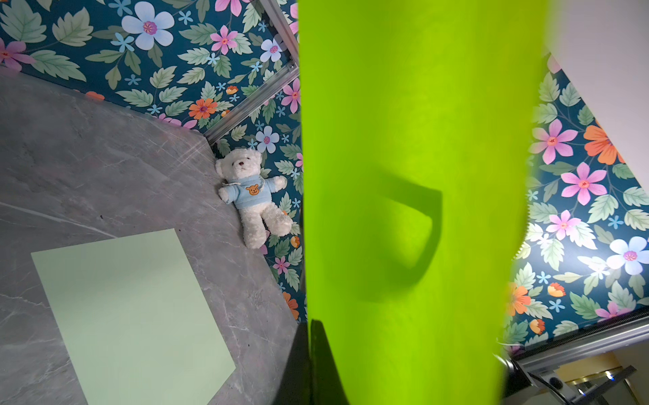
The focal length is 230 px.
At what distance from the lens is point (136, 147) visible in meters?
0.510

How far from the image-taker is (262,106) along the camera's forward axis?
2.603 feet

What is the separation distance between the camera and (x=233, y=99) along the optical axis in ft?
2.428

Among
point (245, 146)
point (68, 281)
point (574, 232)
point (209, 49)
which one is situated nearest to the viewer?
point (68, 281)

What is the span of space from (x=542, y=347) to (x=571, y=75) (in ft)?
2.183

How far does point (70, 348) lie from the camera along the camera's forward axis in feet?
0.914

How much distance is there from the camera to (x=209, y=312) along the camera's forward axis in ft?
1.564

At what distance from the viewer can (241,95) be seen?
74.9cm

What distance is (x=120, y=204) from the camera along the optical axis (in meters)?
0.420

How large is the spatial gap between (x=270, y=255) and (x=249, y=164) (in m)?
0.316

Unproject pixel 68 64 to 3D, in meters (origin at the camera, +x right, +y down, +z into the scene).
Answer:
(-0.453, -0.242, 0.418)

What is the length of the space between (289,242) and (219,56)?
0.552 meters

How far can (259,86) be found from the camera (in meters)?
0.752

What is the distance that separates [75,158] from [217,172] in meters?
0.367

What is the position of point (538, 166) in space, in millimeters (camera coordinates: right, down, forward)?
(588, -92, 591)

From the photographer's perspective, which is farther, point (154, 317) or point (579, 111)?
point (579, 111)

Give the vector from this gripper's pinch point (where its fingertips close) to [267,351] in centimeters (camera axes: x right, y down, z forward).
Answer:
(-11.6, 29.6, 47.2)

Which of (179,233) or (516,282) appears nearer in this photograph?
(179,233)

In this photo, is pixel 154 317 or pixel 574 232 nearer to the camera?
pixel 154 317

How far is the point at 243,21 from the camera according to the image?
51.7 cm

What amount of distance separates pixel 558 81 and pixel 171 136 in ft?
3.354

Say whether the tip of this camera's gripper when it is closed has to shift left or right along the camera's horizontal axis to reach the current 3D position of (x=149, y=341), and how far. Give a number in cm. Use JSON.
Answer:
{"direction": "left", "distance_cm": 25.8}

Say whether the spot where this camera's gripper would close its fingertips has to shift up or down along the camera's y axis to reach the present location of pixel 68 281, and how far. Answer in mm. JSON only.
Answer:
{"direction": "down", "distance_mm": 49}

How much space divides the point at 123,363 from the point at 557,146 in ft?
3.247

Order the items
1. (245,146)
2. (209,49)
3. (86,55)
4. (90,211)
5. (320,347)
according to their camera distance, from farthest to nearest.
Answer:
(245,146) → (209,49) → (86,55) → (90,211) → (320,347)

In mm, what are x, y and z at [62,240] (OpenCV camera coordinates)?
(-356, 49, 320)

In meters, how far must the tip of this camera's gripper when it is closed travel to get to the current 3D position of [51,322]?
0.376
